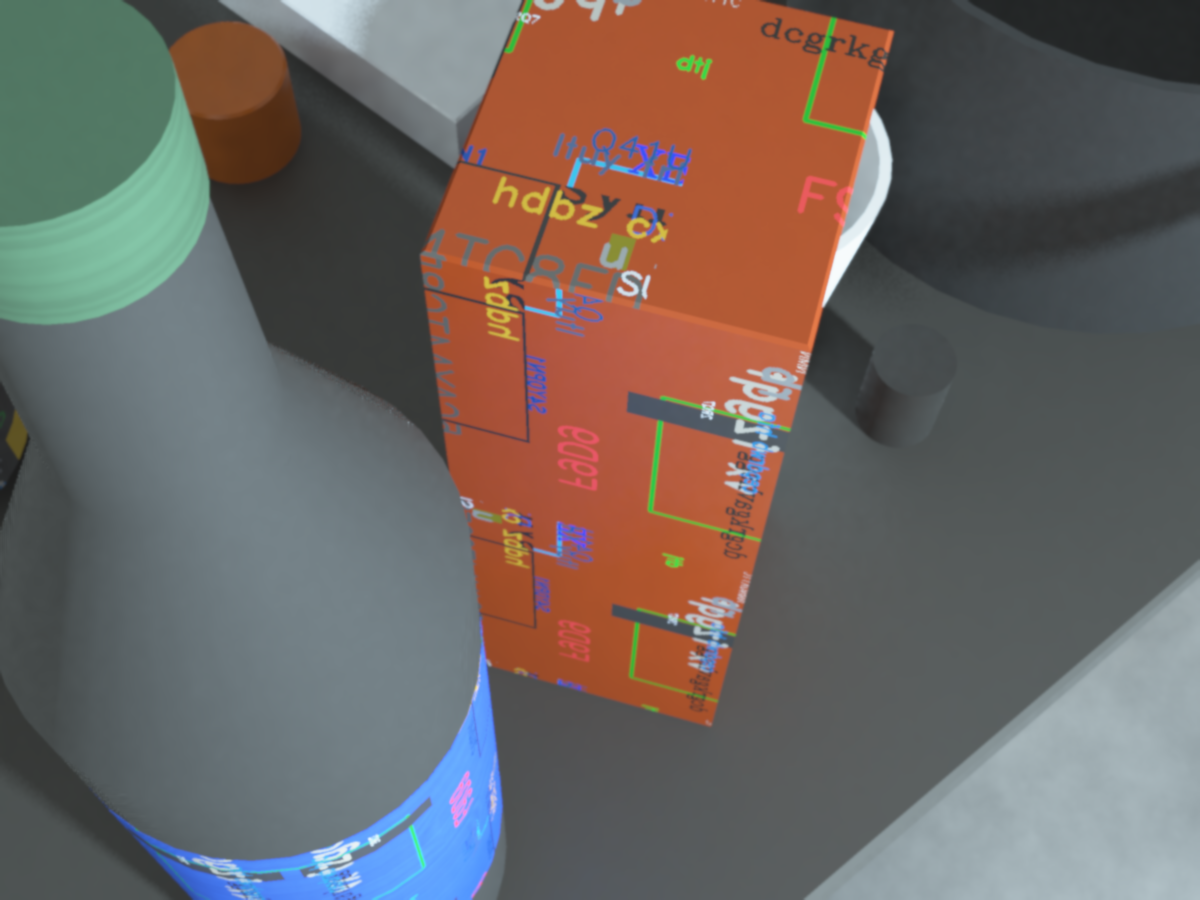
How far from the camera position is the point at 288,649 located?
22.7 centimetres

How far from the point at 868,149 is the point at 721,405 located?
0.179 meters

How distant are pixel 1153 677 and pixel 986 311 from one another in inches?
31.53

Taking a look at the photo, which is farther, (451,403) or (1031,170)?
(1031,170)

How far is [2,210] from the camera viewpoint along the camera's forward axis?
0.152 m

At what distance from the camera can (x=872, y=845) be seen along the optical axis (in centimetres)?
42.9

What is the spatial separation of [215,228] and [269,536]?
51 mm

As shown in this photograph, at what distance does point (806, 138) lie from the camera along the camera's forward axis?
0.284 m

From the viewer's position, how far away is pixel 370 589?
0.768 feet

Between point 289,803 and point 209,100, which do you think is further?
point 209,100

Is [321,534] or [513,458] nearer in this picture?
[321,534]

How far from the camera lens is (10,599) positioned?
0.781ft

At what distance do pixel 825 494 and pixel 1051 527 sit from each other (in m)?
0.065

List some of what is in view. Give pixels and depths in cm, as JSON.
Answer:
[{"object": "cylinder", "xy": [238, 100], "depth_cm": 49.3}, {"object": "bottle", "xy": [217, 521], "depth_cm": 20.9}]

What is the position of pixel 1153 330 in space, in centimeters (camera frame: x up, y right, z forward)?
(3.7, 17.0, 50.1)

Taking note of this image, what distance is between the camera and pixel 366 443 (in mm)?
237

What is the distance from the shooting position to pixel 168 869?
0.310 metres

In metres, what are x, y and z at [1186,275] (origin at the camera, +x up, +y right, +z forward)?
(0.050, 0.169, 0.473)
